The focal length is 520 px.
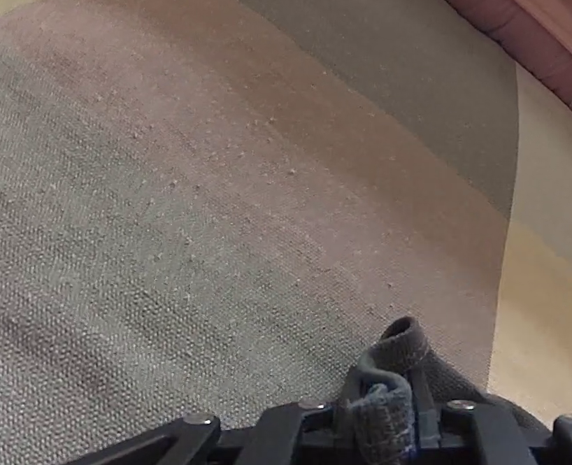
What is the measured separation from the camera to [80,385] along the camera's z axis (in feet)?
0.378

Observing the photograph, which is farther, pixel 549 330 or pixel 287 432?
pixel 549 330

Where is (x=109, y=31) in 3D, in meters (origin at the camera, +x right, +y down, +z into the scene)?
(-0.073, -0.079, 0.188)

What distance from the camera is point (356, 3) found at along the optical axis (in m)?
0.321

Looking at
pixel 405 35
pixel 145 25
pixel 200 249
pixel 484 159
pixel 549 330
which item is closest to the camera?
pixel 200 249

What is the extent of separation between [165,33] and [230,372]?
0.142 metres

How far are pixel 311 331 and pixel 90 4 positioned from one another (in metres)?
0.158

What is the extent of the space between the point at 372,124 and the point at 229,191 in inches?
3.90

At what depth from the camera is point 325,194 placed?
19.8 centimetres

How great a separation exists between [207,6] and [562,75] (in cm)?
37.1

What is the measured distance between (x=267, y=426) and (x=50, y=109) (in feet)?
0.398

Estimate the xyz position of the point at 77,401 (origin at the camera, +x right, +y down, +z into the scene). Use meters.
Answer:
(-0.051, 0.039, 0.113)

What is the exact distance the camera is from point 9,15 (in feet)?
0.547

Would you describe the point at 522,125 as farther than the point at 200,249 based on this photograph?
Yes

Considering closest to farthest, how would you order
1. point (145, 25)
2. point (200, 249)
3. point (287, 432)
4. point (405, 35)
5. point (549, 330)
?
point (287, 432) < point (200, 249) < point (145, 25) < point (549, 330) < point (405, 35)

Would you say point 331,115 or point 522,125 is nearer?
point 331,115

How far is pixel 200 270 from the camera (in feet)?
0.497

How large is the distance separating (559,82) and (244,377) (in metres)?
0.454

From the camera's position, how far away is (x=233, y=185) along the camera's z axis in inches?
6.94

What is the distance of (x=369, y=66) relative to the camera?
0.277 m

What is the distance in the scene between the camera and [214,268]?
0.506 ft

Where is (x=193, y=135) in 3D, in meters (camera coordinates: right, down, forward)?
(-0.033, -0.034, 0.181)

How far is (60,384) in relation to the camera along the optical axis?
113 mm
